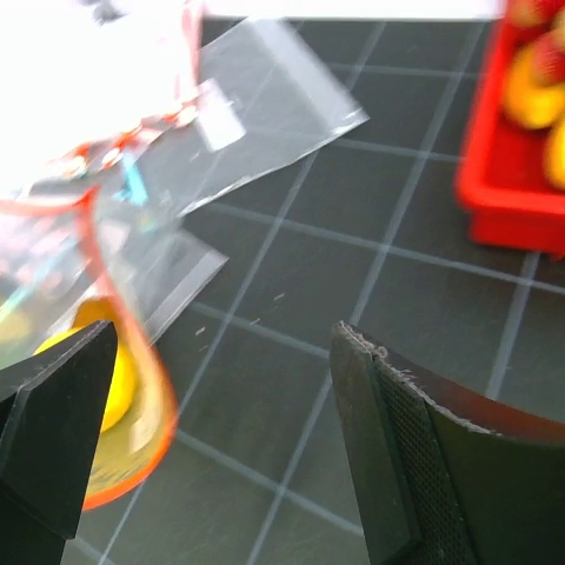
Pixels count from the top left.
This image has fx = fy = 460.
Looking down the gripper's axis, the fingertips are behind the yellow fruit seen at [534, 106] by 26.1 centimetres.
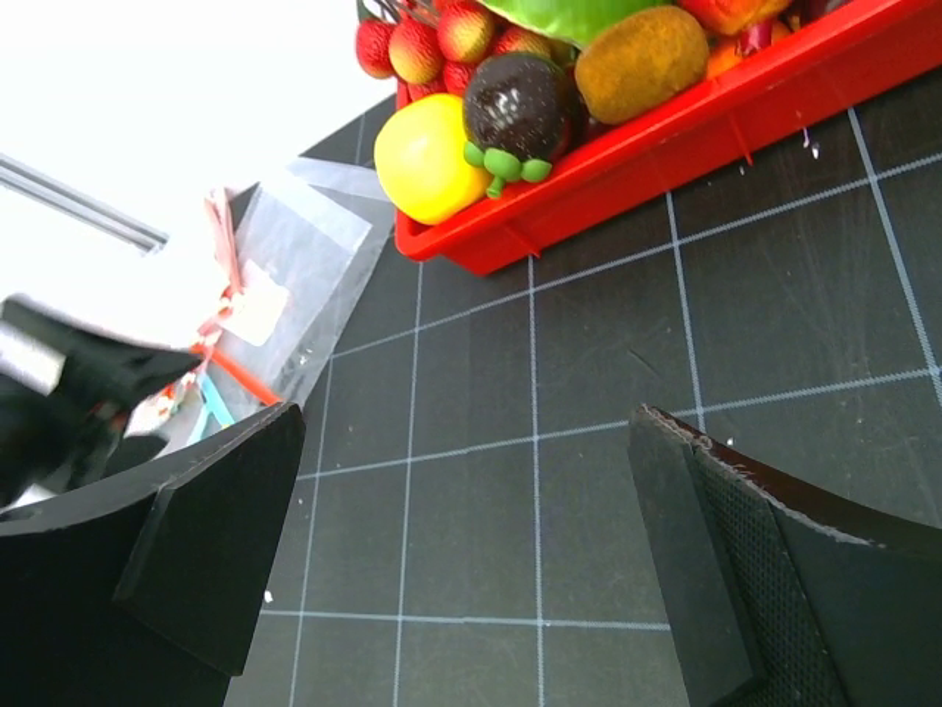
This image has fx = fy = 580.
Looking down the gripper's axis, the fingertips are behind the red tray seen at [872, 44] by 20.3 centimetres.
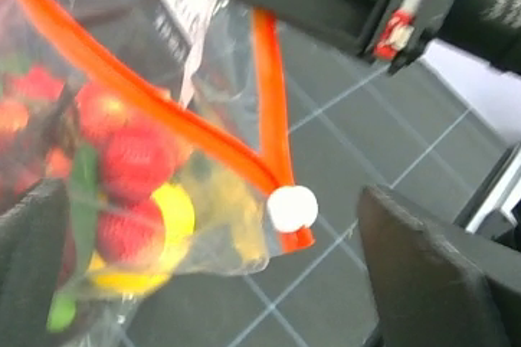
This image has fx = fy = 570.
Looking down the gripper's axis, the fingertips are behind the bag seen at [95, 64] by 5.3 centimetres.
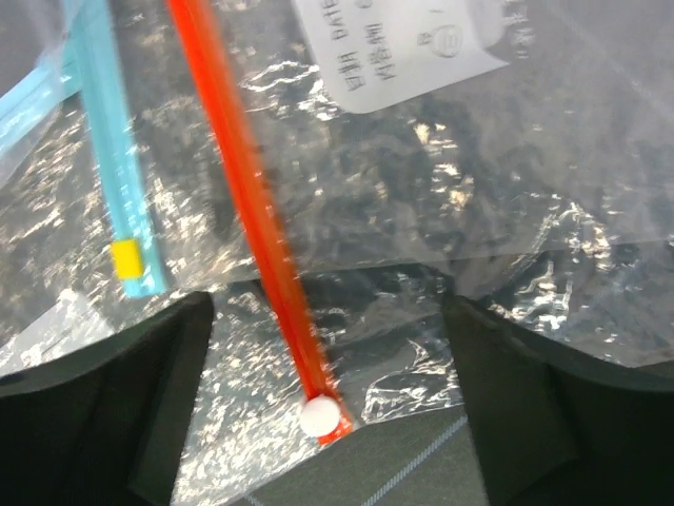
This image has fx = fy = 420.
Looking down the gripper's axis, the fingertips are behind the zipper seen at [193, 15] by 7.2 centimetres.
